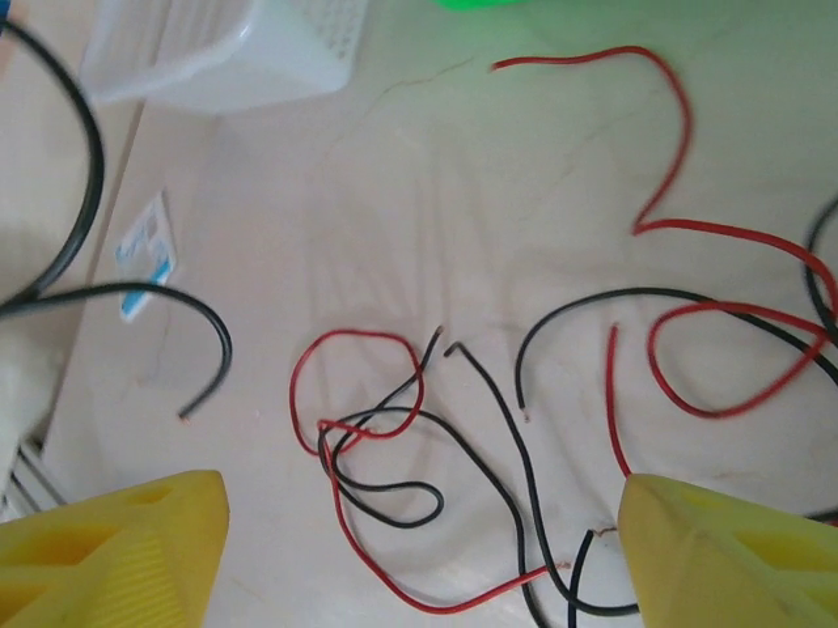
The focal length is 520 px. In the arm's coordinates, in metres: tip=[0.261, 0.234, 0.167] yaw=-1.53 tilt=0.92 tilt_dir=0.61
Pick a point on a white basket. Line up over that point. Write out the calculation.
White basket: at (202, 55)
Spot straight below the gripper: (635, 473)
Offset right in the image ≈ -0.191 m
Offset up in the image ≈ 0.233 m
Image right, in the arm's axes = (cos(yaw), sin(yaw)) = (cos(-1.53), sin(-1.53)) = (0.041, -0.999)
Image up, in the arm's axes = (-sin(yaw), cos(yaw)) = (0.999, 0.041)
Move = offset right · image right + offset up · image up = -0.191 · (0.041, -0.999) + 0.233 · (0.999, 0.041) = (0.225, 0.200) m
New position = tip + move = (0.261, 0.234) + (0.225, 0.200) = (0.486, 0.434) m
Length of the move = √(0.225² + 0.200²) = 0.301 m
Lined up before the move (within 0.02 m)? 0.301 ≥ 0.02, so no
